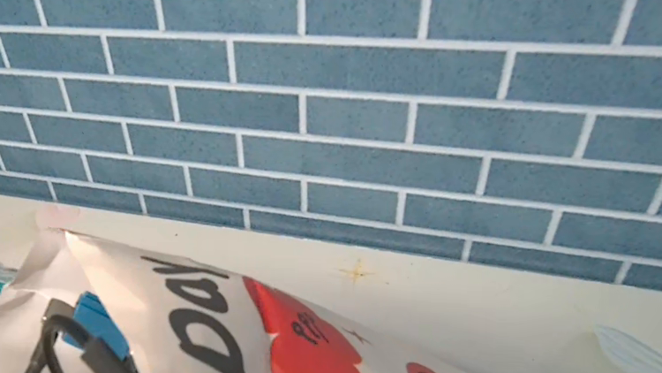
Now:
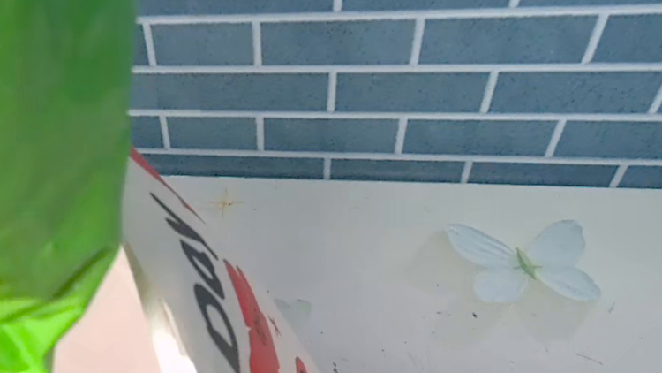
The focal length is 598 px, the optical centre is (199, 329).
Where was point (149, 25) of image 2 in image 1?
[305, 96]
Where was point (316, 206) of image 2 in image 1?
[452, 287]
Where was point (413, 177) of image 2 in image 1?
[561, 270]
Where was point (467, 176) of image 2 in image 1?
[623, 277]
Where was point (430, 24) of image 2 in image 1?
[601, 120]
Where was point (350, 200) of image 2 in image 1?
[489, 285]
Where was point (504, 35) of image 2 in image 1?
out of view
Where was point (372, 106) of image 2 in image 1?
[525, 195]
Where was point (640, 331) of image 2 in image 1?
out of view
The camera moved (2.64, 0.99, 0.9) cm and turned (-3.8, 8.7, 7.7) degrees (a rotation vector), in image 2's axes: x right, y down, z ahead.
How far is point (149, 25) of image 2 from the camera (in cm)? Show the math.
Same point in image 1: (305, 96)
Lens distortion: small, but non-square pixels can throw off triangulation
Depth by eye ≈ 48.9 cm
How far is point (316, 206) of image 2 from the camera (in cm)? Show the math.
Same point in image 1: (452, 287)
Lens distortion: small, but non-square pixels can throw off triangulation
Depth by eye ≈ 53.1 cm
